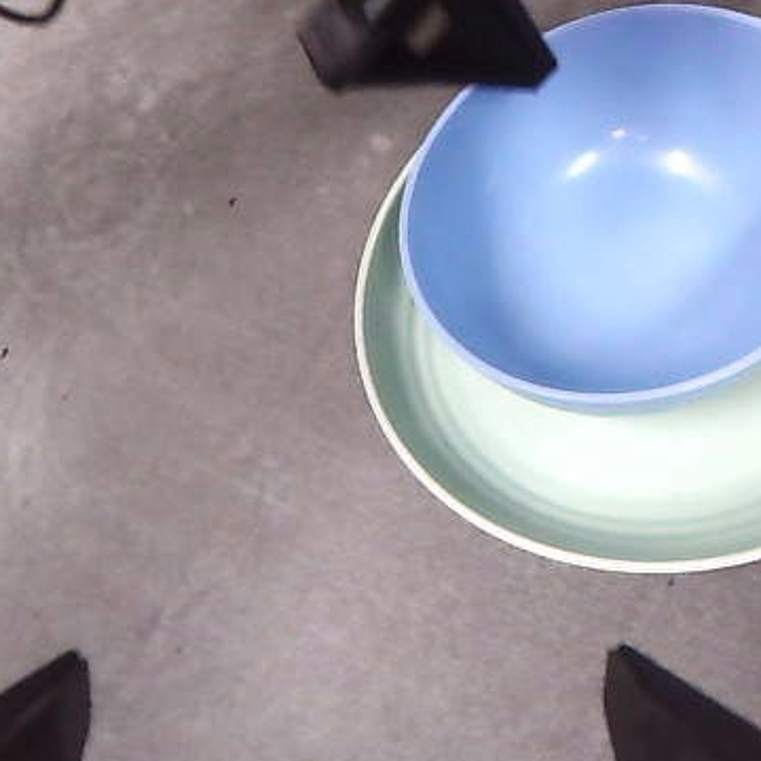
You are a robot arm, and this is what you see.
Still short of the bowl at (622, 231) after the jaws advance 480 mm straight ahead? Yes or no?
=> no
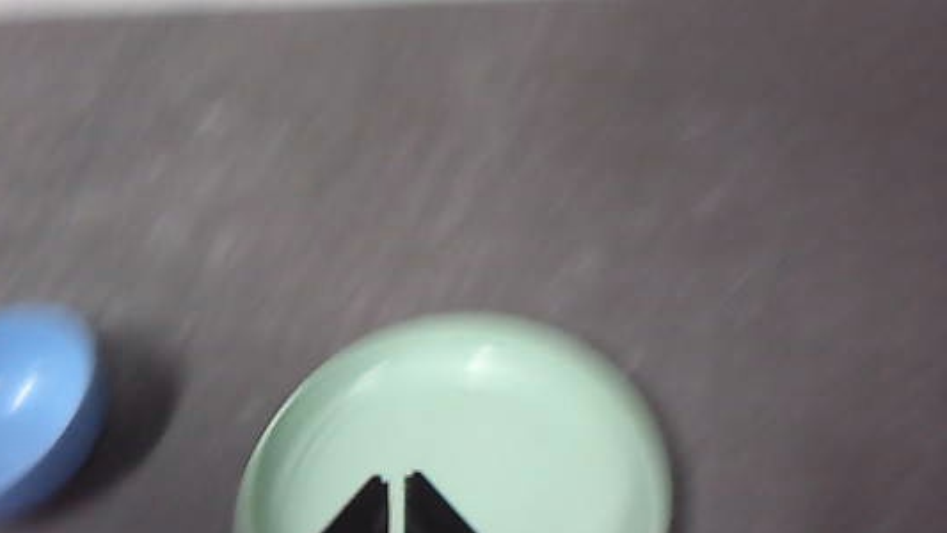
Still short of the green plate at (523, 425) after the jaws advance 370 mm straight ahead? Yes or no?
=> no
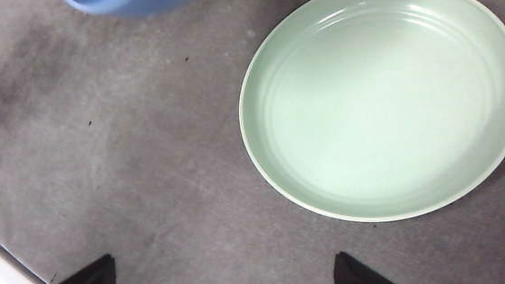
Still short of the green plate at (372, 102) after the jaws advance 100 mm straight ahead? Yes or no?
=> yes
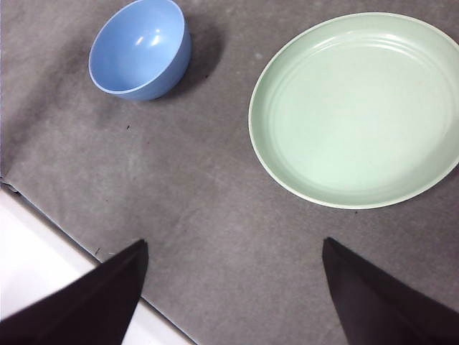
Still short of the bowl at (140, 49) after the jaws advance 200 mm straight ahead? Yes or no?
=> yes
